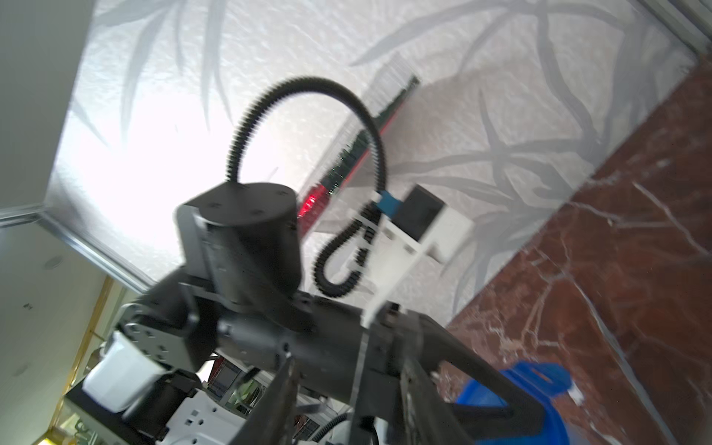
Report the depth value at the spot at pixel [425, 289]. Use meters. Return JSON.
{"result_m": 0.577}
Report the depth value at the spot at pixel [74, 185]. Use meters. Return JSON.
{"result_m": 0.636}
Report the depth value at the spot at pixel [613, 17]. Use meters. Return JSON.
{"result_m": 0.414}
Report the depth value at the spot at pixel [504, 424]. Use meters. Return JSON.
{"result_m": 0.142}
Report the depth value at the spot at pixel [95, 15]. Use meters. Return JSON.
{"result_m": 0.523}
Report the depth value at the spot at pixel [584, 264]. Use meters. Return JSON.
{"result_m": 0.339}
